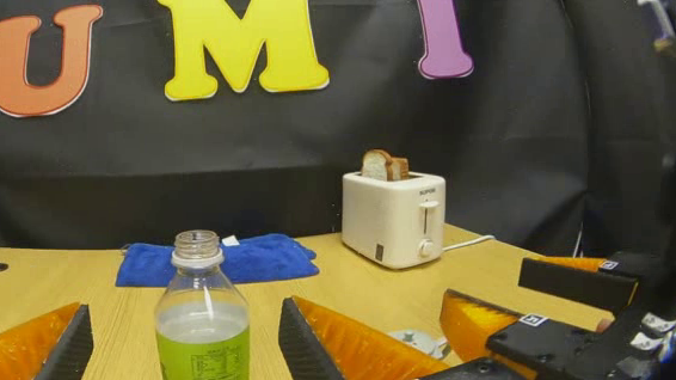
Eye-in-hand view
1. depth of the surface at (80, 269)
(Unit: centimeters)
52.5 cm
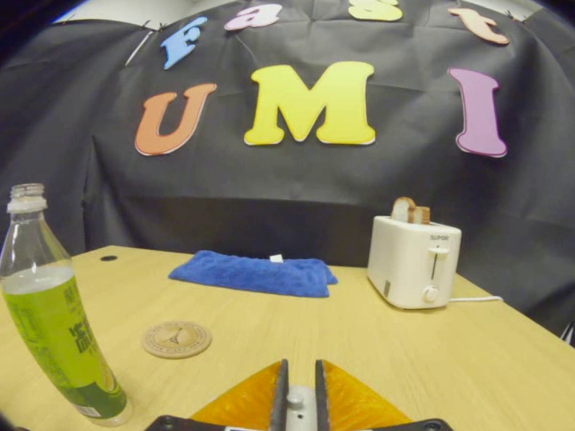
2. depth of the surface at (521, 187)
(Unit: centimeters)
53.3 cm
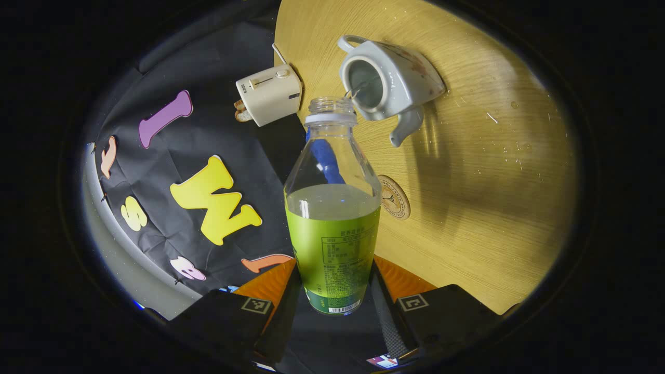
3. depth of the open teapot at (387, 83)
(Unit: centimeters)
8.5 cm
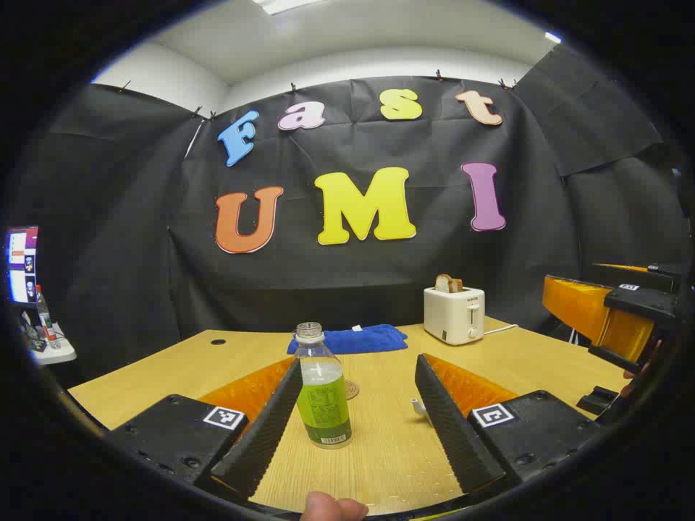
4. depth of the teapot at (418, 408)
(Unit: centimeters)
25.0 cm
